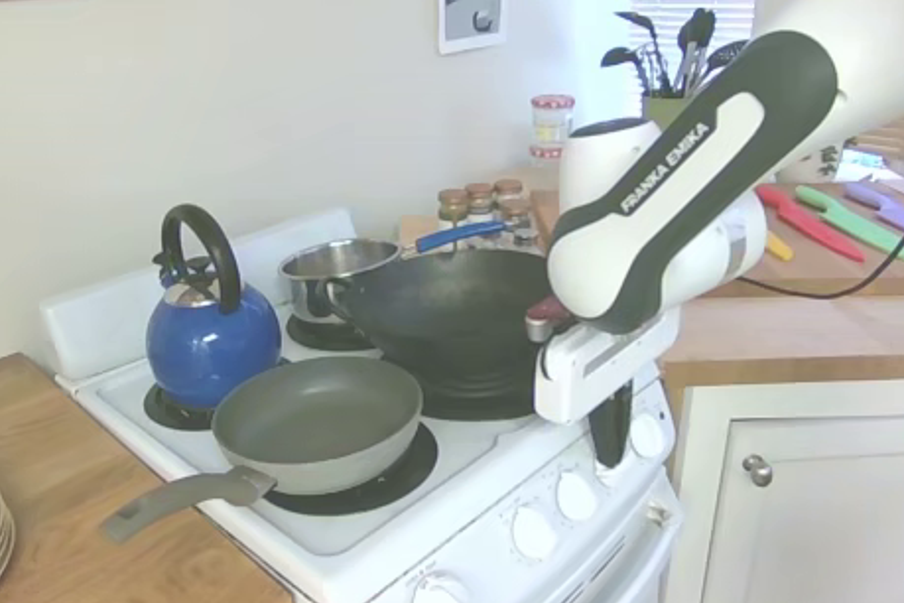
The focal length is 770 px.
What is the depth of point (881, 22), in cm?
40.0
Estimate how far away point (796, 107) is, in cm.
42.2
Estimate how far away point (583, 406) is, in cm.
70.1
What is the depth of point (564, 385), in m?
0.675
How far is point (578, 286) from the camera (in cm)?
56.2
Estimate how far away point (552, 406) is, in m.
0.689
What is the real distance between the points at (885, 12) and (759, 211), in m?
0.206
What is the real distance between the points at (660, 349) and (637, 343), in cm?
4.9
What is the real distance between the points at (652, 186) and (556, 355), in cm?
21.8
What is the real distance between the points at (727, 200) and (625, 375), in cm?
30.3
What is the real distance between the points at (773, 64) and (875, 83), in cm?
5.1
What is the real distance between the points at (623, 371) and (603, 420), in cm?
5.9
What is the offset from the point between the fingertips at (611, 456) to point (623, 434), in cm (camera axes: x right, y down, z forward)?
0.6, -2.6, -1.7
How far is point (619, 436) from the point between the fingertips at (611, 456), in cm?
3.3
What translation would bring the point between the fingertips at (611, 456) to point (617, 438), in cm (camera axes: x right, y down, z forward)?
-0.2, -2.3, -2.3
